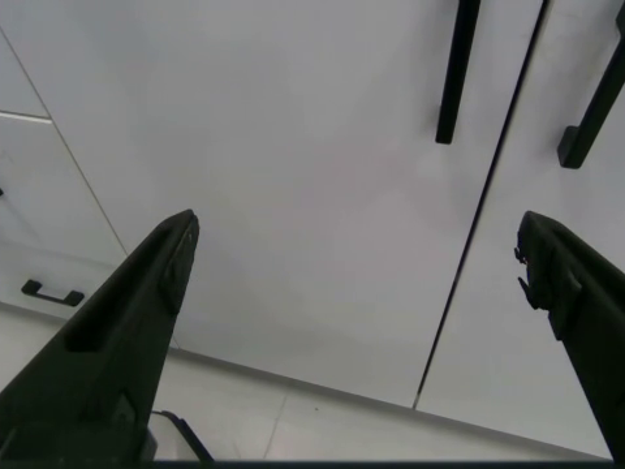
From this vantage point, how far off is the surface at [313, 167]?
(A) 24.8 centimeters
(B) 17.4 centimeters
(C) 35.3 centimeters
C
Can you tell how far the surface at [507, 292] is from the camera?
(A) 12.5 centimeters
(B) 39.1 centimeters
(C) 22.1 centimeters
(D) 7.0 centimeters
B
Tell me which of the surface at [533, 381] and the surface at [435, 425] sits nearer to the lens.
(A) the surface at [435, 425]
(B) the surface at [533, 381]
B
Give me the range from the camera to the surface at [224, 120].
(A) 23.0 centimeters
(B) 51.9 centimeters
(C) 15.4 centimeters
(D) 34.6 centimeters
D
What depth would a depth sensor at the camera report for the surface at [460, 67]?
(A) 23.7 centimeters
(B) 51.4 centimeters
A
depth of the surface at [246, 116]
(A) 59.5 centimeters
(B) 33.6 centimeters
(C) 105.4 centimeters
B
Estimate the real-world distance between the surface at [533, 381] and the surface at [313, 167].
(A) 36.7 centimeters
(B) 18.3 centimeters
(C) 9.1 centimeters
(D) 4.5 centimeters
A
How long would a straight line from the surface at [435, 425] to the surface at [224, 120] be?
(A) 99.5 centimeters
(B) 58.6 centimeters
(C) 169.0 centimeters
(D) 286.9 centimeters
B
